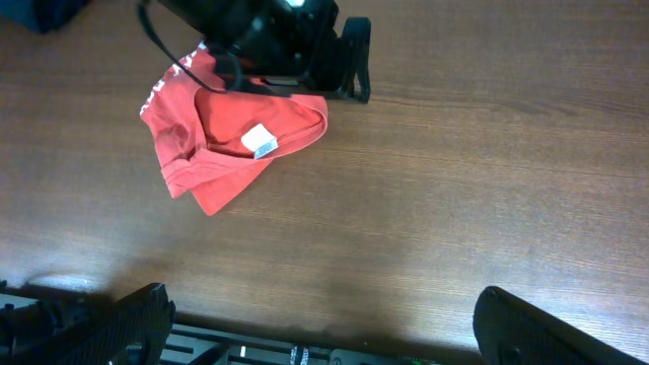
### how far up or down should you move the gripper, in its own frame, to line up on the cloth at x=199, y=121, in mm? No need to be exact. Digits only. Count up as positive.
-35

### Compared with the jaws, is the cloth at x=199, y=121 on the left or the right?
left

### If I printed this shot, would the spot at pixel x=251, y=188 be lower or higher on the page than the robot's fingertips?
higher

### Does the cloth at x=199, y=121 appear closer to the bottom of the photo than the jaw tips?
no

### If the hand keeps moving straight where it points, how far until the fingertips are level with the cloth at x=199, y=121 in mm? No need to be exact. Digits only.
351

